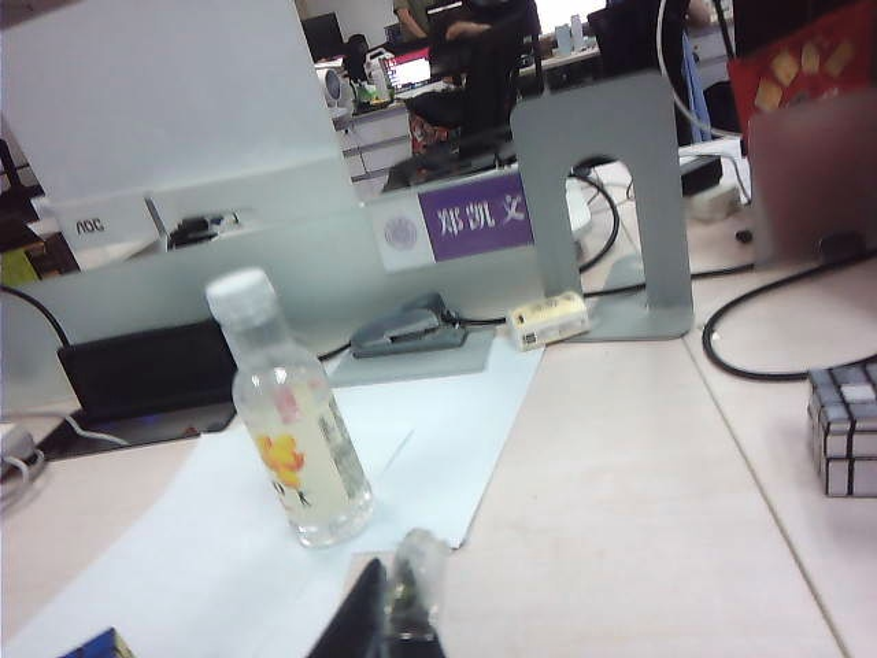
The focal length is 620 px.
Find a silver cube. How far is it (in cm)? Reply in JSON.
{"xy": [847, 425], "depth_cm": 36.3}
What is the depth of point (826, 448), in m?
0.37
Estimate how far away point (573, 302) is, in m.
0.65
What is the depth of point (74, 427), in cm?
75.3
